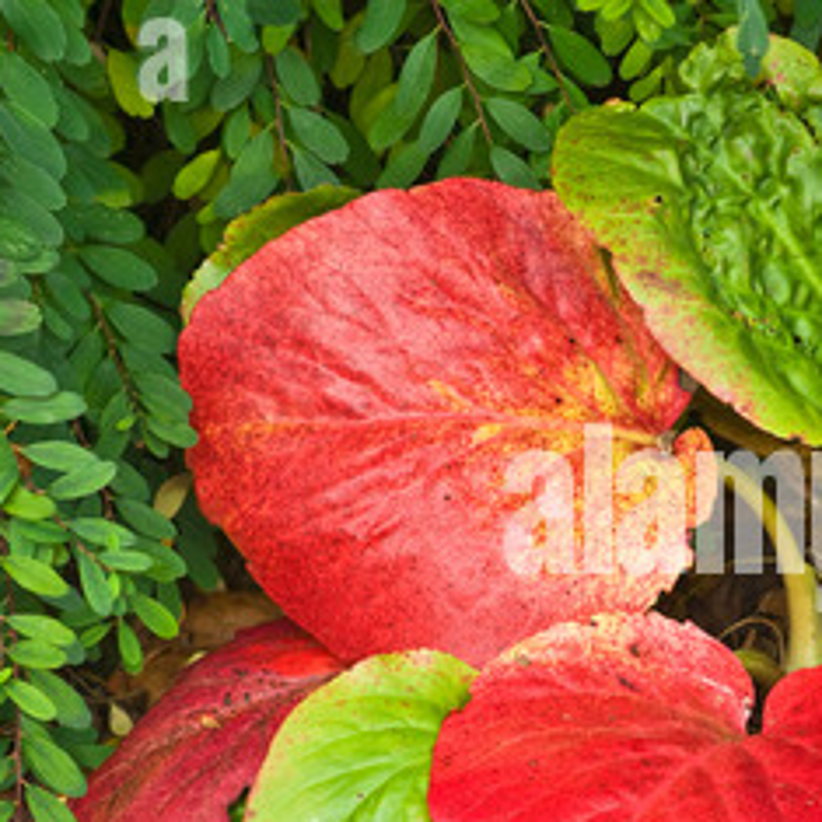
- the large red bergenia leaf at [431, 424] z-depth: 819 millimeters
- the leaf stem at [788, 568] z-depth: 850 millimeters
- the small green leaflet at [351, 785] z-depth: 767 millimeters
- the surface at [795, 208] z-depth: 830 millimeters
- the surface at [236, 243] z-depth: 825 millimeters
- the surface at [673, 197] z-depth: 814 millimeters
